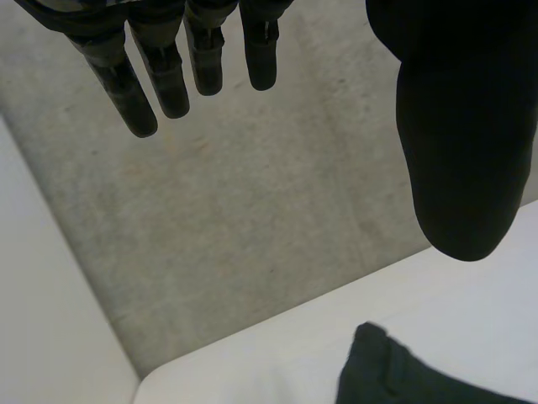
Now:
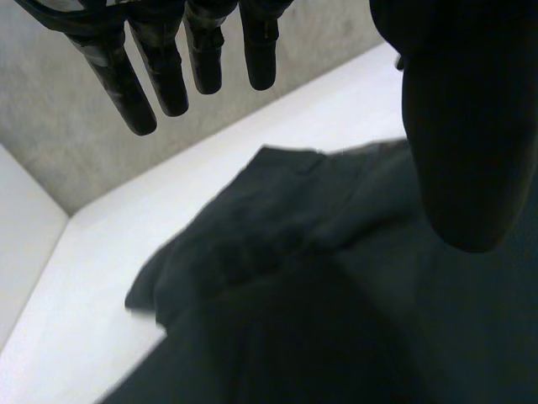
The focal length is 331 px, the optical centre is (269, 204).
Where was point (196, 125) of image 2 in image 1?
[281, 295]
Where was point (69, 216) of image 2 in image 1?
[140, 379]
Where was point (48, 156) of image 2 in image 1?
[135, 314]
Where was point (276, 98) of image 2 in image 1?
[364, 273]
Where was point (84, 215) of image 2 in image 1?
[156, 385]
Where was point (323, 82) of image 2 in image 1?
[419, 267]
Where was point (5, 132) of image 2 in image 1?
[104, 290]
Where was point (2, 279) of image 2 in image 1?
out of view
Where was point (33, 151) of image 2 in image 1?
[123, 309]
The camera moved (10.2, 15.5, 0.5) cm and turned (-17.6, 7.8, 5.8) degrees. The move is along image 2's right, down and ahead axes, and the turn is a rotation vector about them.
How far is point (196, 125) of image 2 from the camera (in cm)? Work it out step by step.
In image 1: (281, 295)
Lens distortion: small
Without the rotation = (281, 295) rotated by (17.6, -7.8, -5.8) degrees = (240, 192)
Parallax in y = 192 − 125 = 67 px
Pixels from centre = 192 − 204 = -12 px
Depth = (focal length × move down − pixels from centre × move ahead) / parallax = (331 × 15.5 − (-12) × 0.5) / 67 = (5130.5 − (-6)) / 67 = 5136.5 / 67 = 76.7 cm
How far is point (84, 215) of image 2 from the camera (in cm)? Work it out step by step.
In image 1: (156, 385)
Lens distortion: small
Without the rotation = (156, 385) rotated by (17.6, -7.8, -5.8) degrees = (132, 286)
Parallax in y = 286 − 215 = 71 px
Pixels from centre = 286 − 204 = 82 px
Depth = (focal length × move down − pixels from centre × move ahead) / parallax = (331 × 15.5 − 82 × 0.5) / 71 = (5130.5 − 41) / 71 = 5089.5 / 71 = 71.7 cm
